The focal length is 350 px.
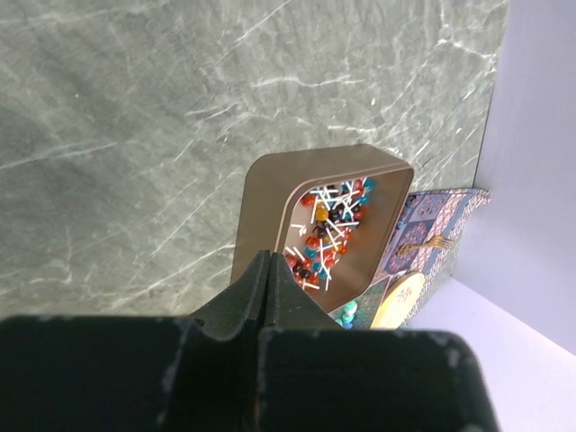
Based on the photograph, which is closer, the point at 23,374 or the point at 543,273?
the point at 23,374

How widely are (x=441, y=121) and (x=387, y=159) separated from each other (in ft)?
0.625

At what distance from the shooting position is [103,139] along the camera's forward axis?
0.692 feet

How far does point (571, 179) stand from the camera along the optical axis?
23.39 inches

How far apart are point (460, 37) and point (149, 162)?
39.3cm

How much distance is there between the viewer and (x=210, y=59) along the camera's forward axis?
0.754 feet

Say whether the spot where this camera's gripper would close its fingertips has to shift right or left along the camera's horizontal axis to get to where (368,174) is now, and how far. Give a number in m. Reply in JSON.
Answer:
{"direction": "right", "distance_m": 0.080}

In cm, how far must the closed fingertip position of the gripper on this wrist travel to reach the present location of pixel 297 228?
23.4

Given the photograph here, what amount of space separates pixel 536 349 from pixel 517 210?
0.423 meters

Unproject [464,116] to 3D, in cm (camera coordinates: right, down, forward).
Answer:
(27.3, -15.6, 53.6)

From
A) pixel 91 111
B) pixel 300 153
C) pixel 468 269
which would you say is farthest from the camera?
pixel 468 269

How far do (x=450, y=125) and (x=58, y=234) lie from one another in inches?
20.07

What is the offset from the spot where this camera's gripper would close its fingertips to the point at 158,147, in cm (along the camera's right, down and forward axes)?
(-8.0, -6.6, 8.7)

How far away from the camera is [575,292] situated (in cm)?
75.1

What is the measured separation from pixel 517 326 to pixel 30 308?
1.090m

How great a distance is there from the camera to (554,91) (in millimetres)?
516

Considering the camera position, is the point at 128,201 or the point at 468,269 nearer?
the point at 128,201

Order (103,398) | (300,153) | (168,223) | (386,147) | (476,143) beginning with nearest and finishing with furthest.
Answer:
(103,398) < (168,223) < (300,153) < (386,147) < (476,143)

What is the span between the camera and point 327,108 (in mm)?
326

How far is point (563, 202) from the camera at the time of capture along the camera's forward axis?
0.638 m

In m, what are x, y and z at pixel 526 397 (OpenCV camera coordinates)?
(0.584, 0.436, 0.847)

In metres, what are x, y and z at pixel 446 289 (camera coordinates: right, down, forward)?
(0.479, 0.213, 1.048)

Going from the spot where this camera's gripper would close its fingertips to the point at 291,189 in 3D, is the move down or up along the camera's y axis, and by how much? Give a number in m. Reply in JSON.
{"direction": "up", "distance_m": 0.040}

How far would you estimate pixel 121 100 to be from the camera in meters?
0.206

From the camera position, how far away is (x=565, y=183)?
607mm

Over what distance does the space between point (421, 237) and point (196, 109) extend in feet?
1.813
